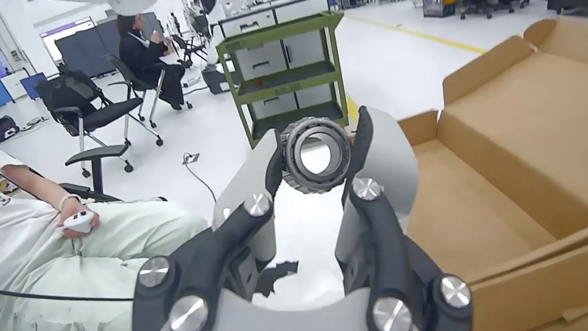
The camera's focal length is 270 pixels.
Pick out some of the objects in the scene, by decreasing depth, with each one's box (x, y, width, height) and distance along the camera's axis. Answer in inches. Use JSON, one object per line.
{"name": "black office chair", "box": [105, 55, 60, 73], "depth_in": 103.1}
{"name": "black office chair", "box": [36, 71, 127, 106], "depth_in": 75.3}
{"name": "green tool cart", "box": [217, 11, 131, 136], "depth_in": 70.6}

